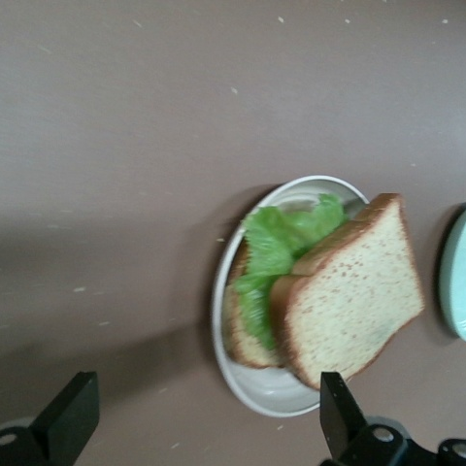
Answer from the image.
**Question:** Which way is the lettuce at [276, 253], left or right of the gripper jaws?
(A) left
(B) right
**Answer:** B

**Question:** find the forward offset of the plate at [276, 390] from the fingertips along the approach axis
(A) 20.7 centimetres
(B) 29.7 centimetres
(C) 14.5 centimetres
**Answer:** C

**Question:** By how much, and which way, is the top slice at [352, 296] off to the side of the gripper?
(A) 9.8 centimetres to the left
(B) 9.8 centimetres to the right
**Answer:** B

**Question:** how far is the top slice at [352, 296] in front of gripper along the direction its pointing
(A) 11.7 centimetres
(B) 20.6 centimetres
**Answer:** A

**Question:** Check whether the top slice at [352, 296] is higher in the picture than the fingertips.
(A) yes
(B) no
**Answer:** A

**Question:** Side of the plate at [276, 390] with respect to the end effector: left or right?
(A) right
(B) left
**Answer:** A

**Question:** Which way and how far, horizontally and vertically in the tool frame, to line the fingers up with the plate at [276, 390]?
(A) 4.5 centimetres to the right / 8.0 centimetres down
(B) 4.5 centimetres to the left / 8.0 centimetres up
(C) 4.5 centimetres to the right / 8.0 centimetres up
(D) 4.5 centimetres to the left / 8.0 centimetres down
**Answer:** A

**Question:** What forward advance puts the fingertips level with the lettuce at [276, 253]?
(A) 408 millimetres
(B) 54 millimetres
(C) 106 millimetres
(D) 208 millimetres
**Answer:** C

